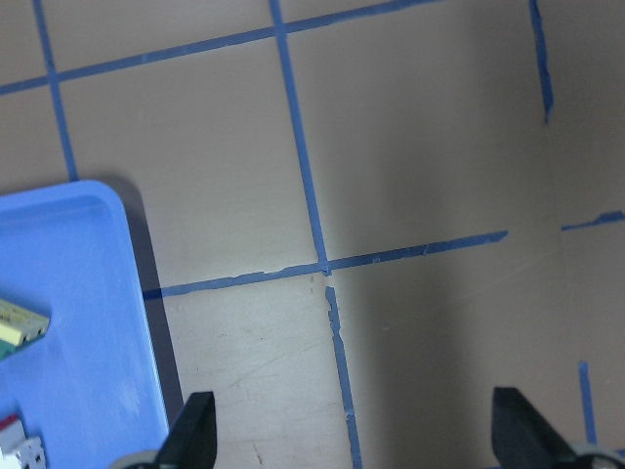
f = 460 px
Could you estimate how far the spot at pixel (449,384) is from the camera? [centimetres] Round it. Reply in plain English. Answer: From the lens, the spot at pixel (449,384) is about 45 cm away.
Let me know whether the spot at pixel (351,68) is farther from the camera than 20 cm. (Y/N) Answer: Y
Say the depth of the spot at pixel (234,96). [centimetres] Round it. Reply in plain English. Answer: The spot at pixel (234,96) lies at roughly 43 cm from the camera.
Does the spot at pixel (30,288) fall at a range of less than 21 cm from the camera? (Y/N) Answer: N
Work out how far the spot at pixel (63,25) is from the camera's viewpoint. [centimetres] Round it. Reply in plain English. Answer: The spot at pixel (63,25) is at a depth of 43 cm.
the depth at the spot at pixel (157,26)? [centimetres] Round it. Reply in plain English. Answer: Along the camera's viewing axis, the spot at pixel (157,26) is 43 cm out.
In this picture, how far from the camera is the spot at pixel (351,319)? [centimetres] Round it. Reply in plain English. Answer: Relative to the camera, the spot at pixel (351,319) sits at a depth of 45 cm.
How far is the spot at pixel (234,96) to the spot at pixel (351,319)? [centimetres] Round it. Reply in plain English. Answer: The actual distance between the spot at pixel (234,96) and the spot at pixel (351,319) is close to 24 cm.
